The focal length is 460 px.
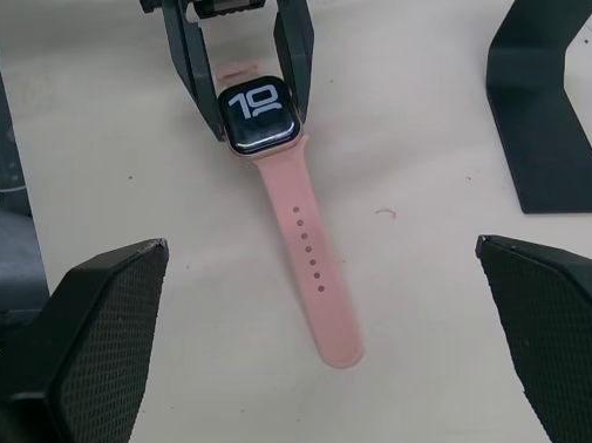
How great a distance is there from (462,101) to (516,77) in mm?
40

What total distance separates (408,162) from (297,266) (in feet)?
0.321

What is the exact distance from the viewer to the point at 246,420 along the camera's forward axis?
0.204 metres

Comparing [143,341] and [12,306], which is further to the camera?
[12,306]

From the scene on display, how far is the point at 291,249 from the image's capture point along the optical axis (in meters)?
0.229

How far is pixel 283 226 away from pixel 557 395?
0.156m

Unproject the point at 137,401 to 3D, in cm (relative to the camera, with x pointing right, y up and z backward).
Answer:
(-2.8, -3.2, -8.2)

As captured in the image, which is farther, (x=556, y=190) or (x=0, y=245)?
(x=0, y=245)

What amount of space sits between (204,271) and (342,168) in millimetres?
98

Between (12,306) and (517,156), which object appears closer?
(517,156)

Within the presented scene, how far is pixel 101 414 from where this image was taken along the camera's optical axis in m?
0.067

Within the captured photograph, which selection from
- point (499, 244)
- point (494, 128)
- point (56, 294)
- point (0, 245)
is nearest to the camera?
point (56, 294)

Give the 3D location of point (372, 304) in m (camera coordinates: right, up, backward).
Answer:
(0.037, -0.040, -0.230)

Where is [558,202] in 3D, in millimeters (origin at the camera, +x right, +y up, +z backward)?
(149, 11, -266)

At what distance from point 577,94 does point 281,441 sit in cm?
28.9

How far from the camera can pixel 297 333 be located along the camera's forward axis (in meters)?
0.222

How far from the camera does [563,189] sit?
271mm

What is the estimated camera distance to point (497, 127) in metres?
0.294

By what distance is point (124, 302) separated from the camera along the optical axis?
0.076 meters

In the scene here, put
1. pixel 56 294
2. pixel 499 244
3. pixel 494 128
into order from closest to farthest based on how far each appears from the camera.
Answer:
1. pixel 56 294
2. pixel 499 244
3. pixel 494 128

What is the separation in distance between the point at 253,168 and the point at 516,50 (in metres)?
0.190

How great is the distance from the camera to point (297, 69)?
20.8cm

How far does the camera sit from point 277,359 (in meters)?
0.216
